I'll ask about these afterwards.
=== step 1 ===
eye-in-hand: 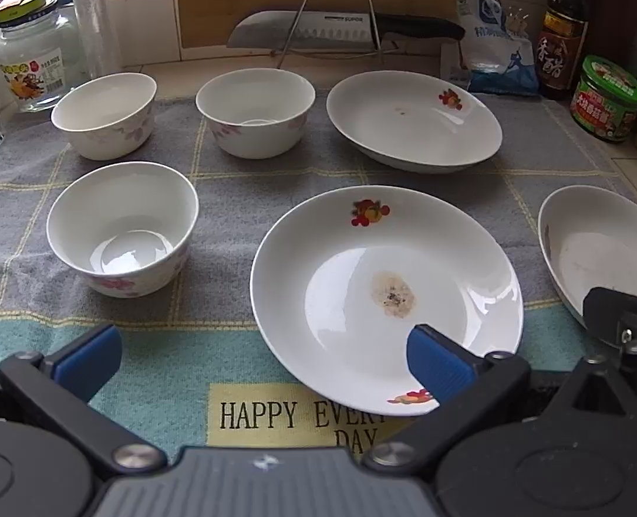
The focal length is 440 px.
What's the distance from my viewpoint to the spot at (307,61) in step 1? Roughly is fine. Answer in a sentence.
The estimated depth of the spot at (307,61) in step 1 from the camera is 0.55 meters.
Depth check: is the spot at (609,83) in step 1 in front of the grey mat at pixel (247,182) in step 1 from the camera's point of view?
no
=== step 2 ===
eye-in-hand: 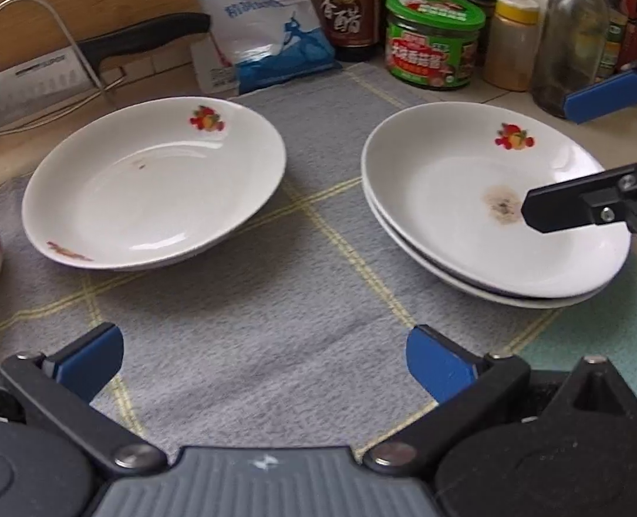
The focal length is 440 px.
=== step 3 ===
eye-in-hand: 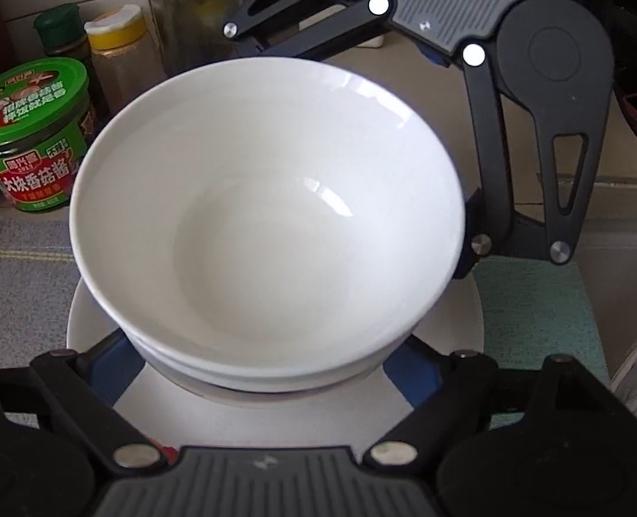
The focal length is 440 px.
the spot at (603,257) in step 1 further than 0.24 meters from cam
yes
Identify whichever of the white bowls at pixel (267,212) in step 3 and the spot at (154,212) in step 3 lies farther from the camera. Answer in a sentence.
Given the white bowls at pixel (267,212) in step 3 and the spot at (154,212) in step 3, the farther one from the lens is the white bowls at pixel (267,212) in step 3.
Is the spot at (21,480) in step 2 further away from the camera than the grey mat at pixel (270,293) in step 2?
no
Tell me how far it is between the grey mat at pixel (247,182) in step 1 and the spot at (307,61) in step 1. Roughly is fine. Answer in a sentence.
The segment joining the grey mat at pixel (247,182) in step 1 and the spot at (307,61) in step 1 has a length of 0.27 meters.
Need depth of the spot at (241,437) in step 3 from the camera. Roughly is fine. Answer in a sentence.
The camera sees the spot at (241,437) in step 3 at a depth of 0.18 meters.
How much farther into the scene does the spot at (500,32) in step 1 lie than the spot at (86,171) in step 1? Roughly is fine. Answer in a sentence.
The spot at (500,32) in step 1 is farther from the camera than the spot at (86,171) in step 1 by 0.12 meters.
